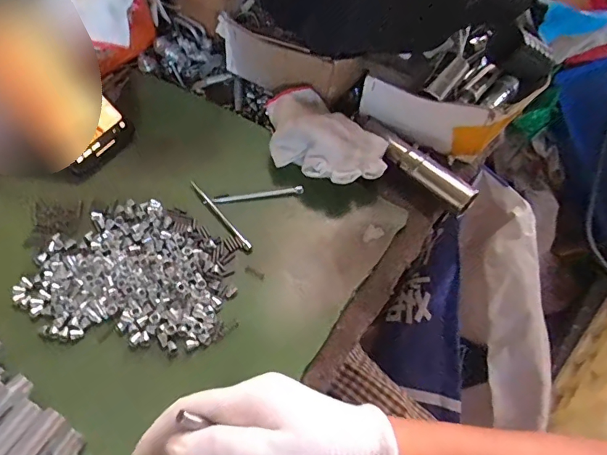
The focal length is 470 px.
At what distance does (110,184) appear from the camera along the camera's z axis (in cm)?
41.4

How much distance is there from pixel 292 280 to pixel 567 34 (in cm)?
57.1

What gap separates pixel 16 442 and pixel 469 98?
0.434 m

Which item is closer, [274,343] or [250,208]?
[274,343]

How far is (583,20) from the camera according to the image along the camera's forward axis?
24.93 inches

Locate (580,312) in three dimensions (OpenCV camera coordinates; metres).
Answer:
(0.518, 0.159, 0.918)

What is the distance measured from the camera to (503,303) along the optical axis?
0.576 meters

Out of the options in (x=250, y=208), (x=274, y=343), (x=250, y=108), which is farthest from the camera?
(x=250, y=108)

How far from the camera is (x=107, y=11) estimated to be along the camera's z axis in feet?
1.390

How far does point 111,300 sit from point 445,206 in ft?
0.953

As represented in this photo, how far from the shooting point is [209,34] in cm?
51.9

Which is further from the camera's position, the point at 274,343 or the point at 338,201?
the point at 338,201

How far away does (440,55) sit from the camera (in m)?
0.433

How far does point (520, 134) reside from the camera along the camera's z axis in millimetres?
845

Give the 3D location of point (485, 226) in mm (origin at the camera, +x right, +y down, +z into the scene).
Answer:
(261, -1, 697)

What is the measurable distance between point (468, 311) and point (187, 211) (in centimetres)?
52.0

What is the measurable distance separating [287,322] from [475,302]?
1.524 ft

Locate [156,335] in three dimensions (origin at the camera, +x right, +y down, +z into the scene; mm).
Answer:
(-109, 81, 339)

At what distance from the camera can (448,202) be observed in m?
0.417

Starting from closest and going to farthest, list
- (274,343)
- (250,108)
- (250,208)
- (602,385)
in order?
(274,343) → (250,208) → (250,108) → (602,385)

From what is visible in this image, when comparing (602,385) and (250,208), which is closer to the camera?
(250,208)

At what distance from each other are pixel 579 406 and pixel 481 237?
0.244 m

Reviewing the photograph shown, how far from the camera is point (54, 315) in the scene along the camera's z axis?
1.123 feet
